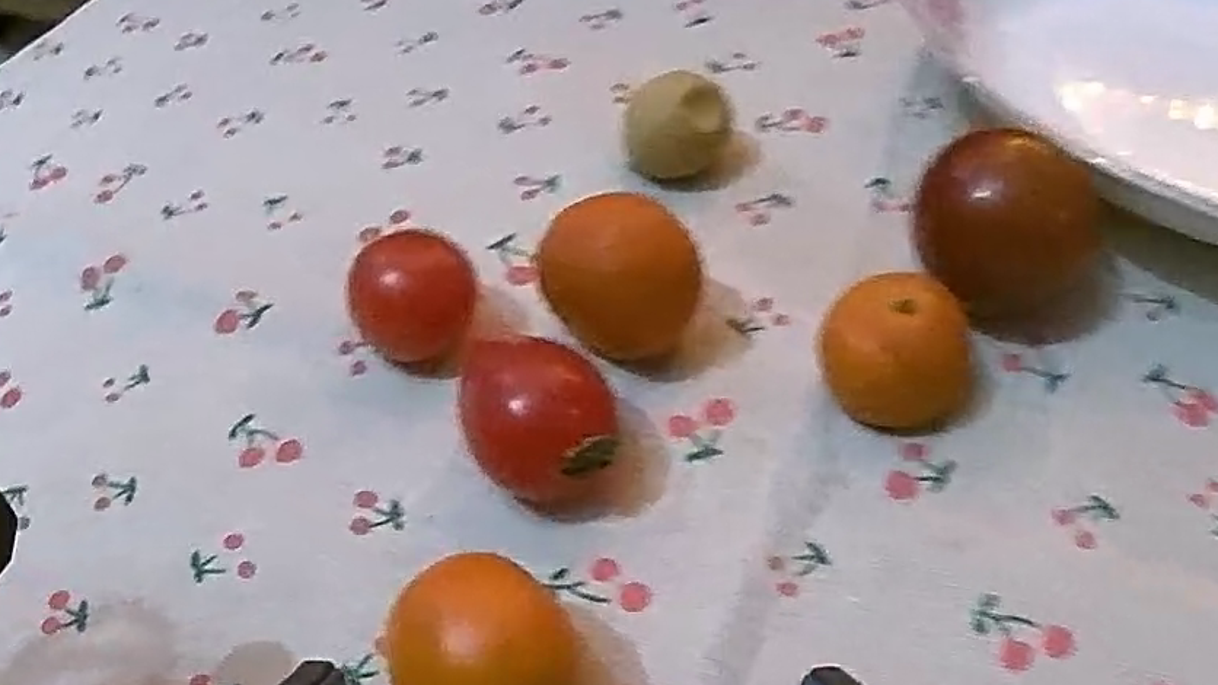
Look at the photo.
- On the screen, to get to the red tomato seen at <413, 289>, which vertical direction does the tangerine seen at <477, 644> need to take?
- Up.
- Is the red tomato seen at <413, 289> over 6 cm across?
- No.
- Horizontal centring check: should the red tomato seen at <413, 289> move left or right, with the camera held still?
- Right.
